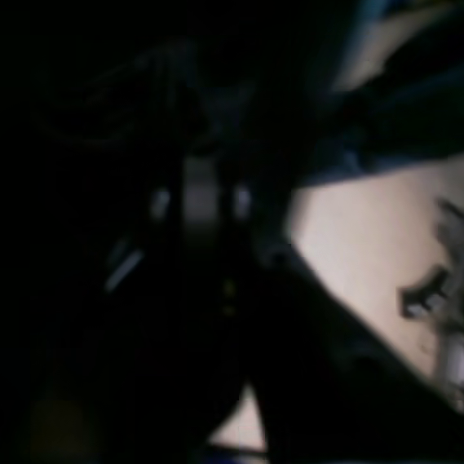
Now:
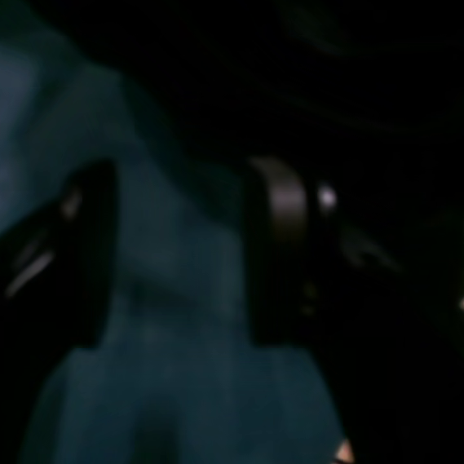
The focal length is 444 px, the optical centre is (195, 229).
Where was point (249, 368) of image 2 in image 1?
out of view
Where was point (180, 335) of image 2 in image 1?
out of view
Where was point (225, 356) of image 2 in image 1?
out of view
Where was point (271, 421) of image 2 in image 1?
out of view
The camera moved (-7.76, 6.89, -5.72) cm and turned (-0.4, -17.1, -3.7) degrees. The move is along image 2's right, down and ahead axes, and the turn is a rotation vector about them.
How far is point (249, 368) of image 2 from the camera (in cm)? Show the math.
Same point in image 1: out of view, so can't triangulate
Estimated depth ~ 16.4 cm
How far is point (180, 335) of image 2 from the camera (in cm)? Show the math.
Same point in image 1: out of view, so can't triangulate
Estimated depth ~ 15.5 cm
